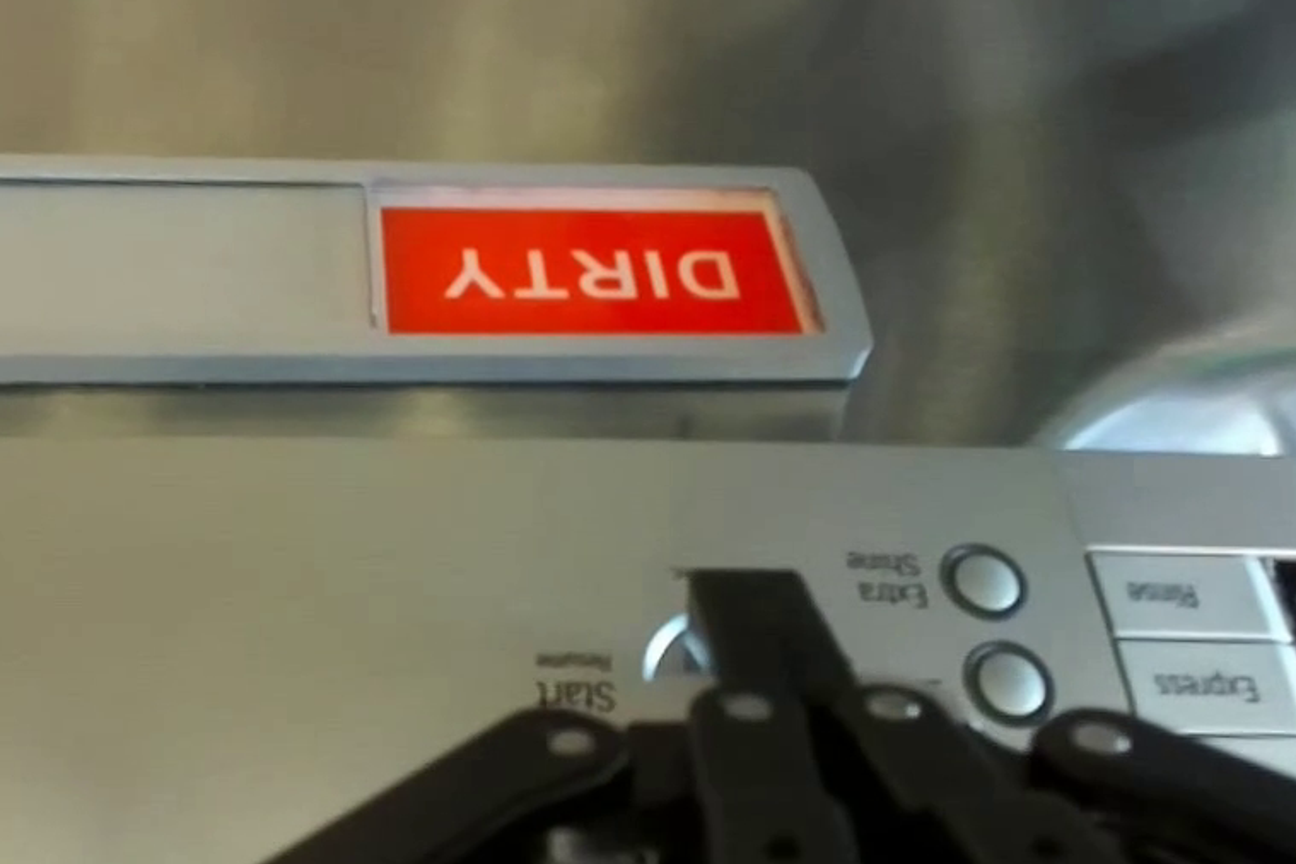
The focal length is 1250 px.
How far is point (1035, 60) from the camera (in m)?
0.308
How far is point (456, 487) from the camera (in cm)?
19.2
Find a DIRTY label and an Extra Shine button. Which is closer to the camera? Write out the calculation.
DIRTY label: pixel (598, 274), depth ≈ 22.8 cm
Extra Shine button: pixel (984, 583), depth ≈ 18.7 cm
Comparison: 18.7 < 22.8
Closer to the camera: Extra Shine button
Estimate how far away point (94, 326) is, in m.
0.205
